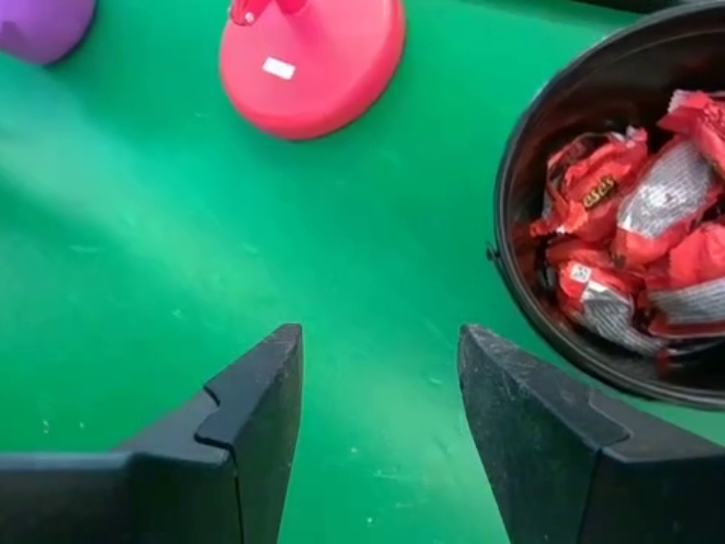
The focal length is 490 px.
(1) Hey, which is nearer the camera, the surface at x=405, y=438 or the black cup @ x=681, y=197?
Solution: The black cup @ x=681, y=197.
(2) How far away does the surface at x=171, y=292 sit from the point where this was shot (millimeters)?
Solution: 391 mm.
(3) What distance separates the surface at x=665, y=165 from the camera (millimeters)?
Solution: 233 mm.
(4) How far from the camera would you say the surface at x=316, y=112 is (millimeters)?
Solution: 340 mm.
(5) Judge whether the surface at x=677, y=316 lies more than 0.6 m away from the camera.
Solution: No.
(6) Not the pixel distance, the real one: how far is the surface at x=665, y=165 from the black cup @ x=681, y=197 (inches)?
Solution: 0.7 in.
